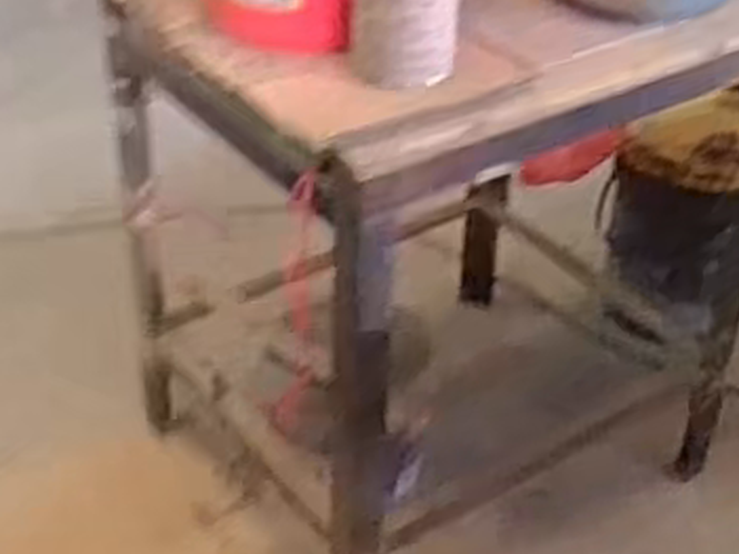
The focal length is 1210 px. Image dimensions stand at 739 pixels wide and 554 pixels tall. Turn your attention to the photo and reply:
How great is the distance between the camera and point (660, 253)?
209.9cm

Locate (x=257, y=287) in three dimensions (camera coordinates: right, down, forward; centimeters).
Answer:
(-15.9, 1.5, 172.3)

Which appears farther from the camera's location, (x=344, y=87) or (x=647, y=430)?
(x=647, y=430)

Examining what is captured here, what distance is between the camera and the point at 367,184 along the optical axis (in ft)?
3.840

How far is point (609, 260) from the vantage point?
214.3 centimetres

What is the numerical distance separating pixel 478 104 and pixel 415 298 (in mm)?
952

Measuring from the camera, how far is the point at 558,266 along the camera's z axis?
6.892ft

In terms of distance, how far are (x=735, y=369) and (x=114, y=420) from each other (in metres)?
1.046

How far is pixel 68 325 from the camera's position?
7.268ft

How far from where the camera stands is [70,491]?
1.767 meters

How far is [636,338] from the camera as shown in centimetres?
206.0

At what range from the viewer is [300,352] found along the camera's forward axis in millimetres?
1719

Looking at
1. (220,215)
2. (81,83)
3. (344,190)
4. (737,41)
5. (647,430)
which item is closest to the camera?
(344,190)

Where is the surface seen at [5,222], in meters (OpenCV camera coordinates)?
(-0.722, -0.108, 2.394)

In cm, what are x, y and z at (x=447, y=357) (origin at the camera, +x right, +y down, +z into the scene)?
(14.0, 14.4, 216.5)

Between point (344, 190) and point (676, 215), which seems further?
point (676, 215)

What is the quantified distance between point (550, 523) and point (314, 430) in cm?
45.1

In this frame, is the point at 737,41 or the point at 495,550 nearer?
the point at 737,41

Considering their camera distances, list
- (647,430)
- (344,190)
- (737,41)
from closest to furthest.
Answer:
(344,190), (737,41), (647,430)

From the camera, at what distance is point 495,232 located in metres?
2.139

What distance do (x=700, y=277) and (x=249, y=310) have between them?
79.7 centimetres

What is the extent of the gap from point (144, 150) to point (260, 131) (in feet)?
1.324

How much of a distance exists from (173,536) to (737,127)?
1.109 meters
